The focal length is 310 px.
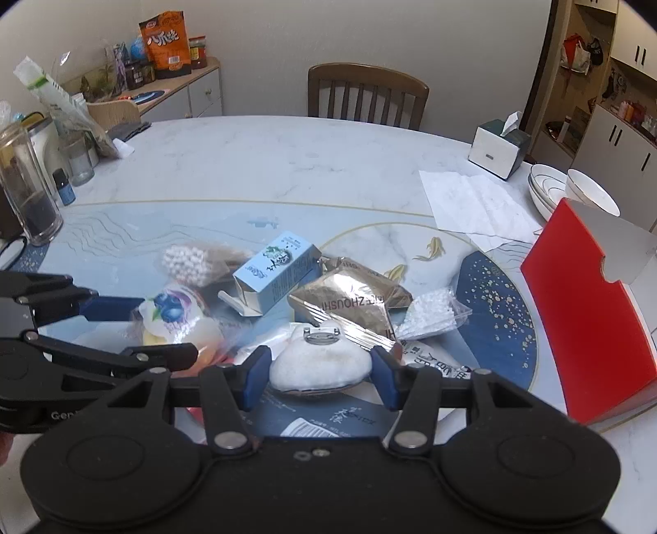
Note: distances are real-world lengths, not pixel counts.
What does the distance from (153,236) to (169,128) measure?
0.362m

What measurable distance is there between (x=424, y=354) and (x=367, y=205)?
0.684 feet

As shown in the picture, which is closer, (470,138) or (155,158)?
(155,158)

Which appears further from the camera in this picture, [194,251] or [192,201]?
[192,201]

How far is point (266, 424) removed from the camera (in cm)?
13.7

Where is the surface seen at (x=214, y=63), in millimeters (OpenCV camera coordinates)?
(-419, -847, 917)

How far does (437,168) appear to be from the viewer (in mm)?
454

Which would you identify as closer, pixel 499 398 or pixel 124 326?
pixel 499 398

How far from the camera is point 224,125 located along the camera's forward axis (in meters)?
0.522

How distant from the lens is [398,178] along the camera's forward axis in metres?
0.418

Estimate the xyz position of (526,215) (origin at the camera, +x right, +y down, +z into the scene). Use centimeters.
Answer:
(31.8, -10.3, 39.3)

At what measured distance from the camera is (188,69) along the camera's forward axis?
2.621 ft

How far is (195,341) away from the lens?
193 millimetres

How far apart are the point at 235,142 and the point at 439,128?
99.6cm

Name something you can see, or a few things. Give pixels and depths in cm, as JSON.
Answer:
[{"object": "wooden chair", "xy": [365, 95], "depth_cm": 103.0}, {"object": "white plush pouch", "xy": [320, 362], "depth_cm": 13.3}]

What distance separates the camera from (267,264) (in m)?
0.249

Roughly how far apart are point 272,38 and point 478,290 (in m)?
1.138

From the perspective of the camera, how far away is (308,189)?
0.381 meters
